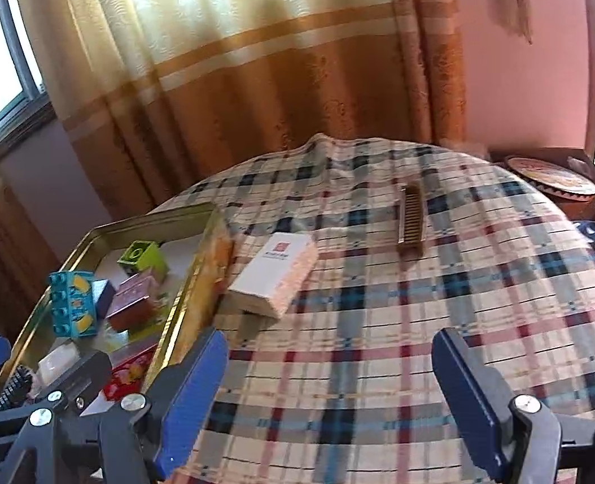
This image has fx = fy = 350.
Prompt: As seen in the photo, which lies farther from the camera: the spot at pixel 484,219 or the spot at pixel 186,40?
Response: The spot at pixel 186,40.

Prompt: I need the actual distance from the spot at pixel 181,447 to the spot at pixel 334,443, not the on-screen one. Answer in mm.
Response: Approximately 139 millimetres.

Prompt: How far is the spot at pixel 334,443 from where the picture was taken, in mm?
Response: Approximately 179 millimetres.

